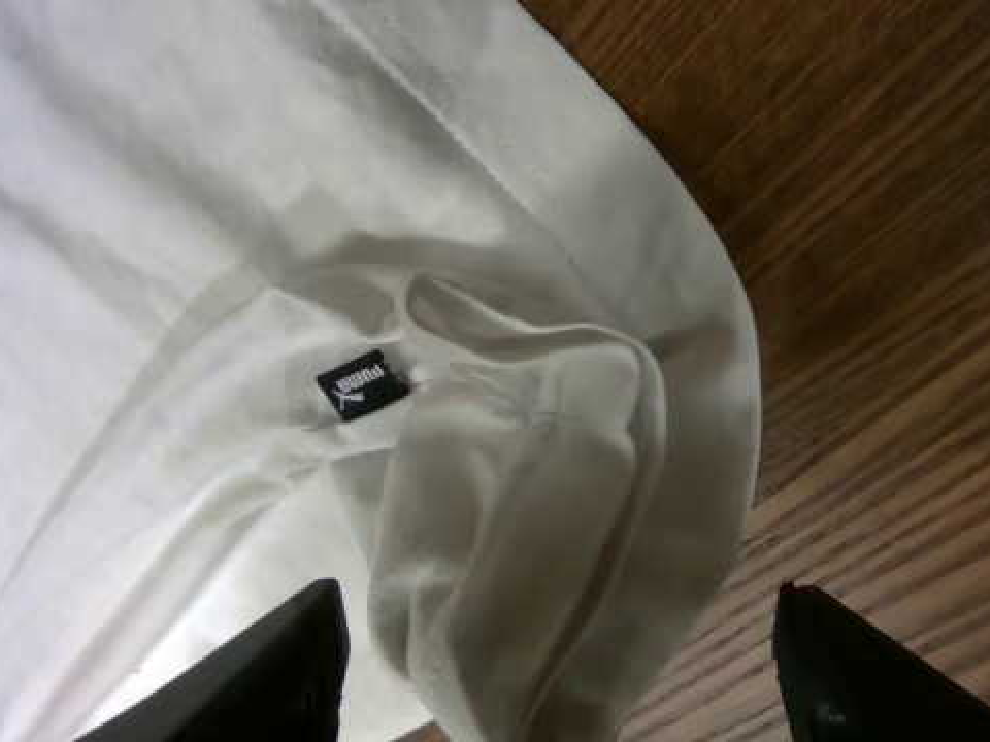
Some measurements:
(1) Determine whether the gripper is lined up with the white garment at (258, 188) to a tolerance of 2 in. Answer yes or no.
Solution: no
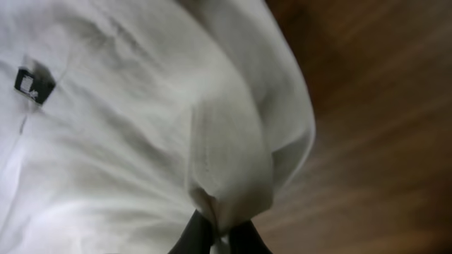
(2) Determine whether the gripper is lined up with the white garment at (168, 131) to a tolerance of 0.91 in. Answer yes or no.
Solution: no
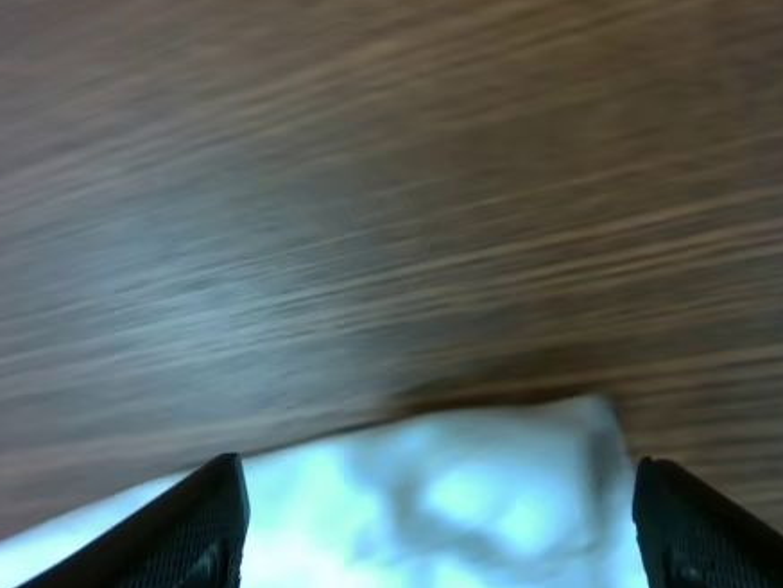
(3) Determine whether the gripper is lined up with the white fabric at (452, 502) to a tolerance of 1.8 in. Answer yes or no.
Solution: yes
